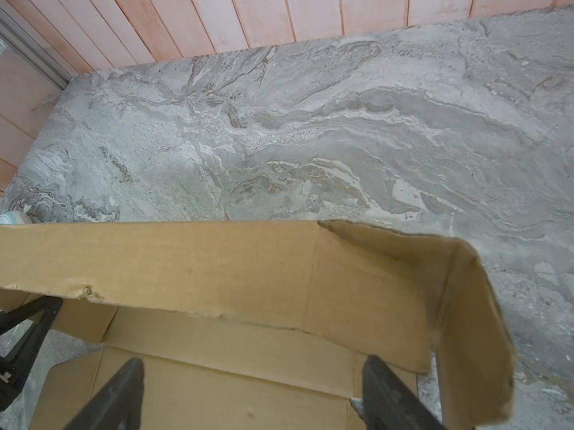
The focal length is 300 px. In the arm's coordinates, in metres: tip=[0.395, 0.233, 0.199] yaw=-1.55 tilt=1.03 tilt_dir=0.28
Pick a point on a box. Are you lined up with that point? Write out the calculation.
Box: pixel (252, 311)
Going straight down, the gripper lands at: (334, 377)
Error right in the image ≈ -0.006 m
Error up in the image ≈ 0.021 m
Image right, in the arm's axes = (cos(yaw), sin(yaw)) = (cos(-1.55), sin(-1.55)) = (0.021, -1.000)
Image up, in the arm's axes = (-sin(yaw), cos(yaw)) = (1.000, 0.021)
Move = error right * image right + error up * image up = -0.006 * (0.021, -1.000) + 0.021 * (1.000, 0.021) = (0.021, 0.006) m
New position = tip + move = (0.395, 0.233) + (0.021, 0.006) = (0.416, 0.239) m
Length of the move = sqrt(0.021^2 + 0.006^2) = 0.022 m
Lined up (within 0.02 m)? 0.022 >= 0.02, so no
